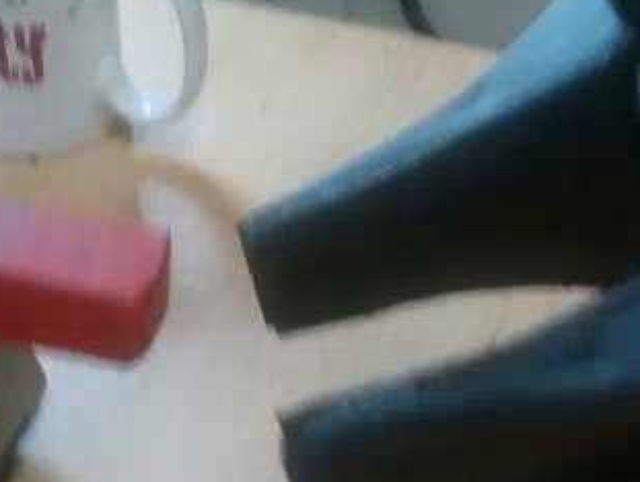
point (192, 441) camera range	38.9 centimetres
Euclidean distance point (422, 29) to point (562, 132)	113.6 centimetres
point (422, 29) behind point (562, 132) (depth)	111.6 centimetres
